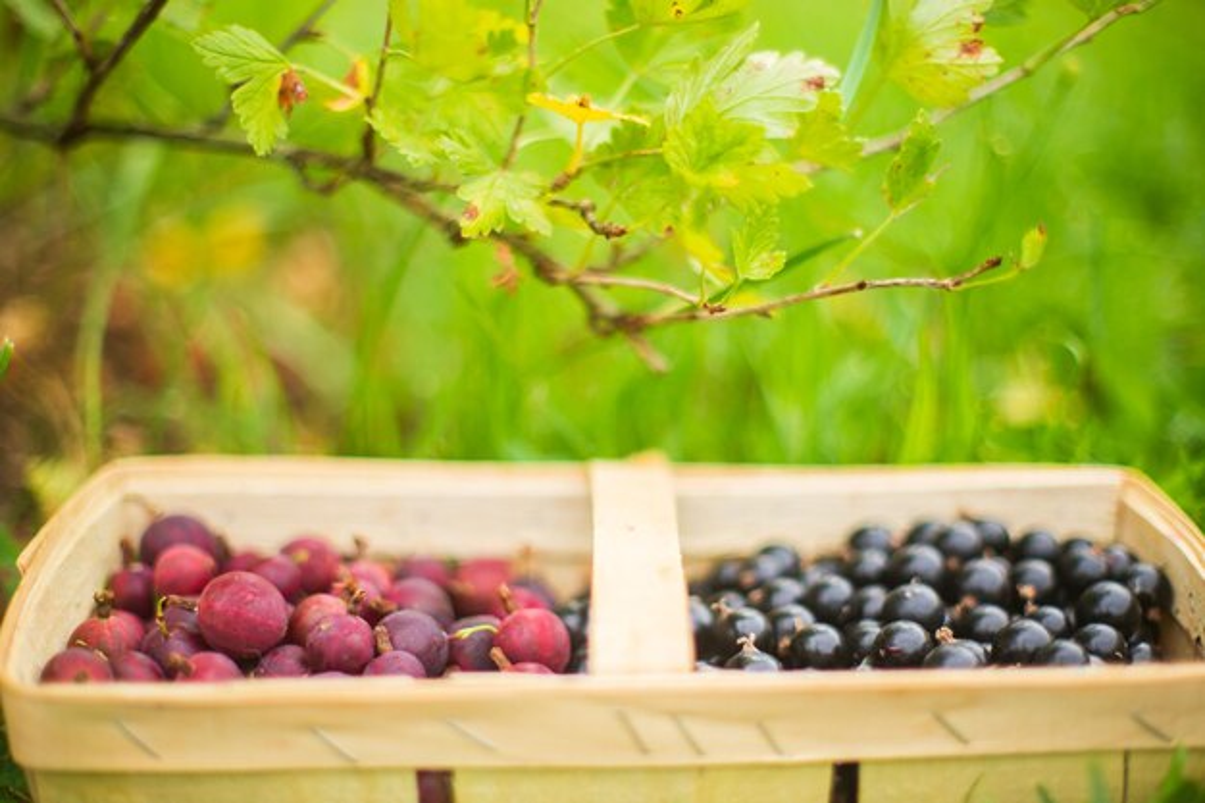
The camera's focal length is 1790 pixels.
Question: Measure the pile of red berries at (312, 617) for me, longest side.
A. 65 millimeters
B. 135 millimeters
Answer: B.

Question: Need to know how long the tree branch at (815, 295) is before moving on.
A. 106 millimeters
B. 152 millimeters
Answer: A.

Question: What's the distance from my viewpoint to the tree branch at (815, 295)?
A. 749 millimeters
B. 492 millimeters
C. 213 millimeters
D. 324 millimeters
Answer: B.

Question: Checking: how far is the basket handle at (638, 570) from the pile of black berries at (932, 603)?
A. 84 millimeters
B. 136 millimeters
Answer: A.

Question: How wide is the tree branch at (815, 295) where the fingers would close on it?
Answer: 3 millimeters

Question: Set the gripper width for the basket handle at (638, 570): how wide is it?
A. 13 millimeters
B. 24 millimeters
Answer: B.

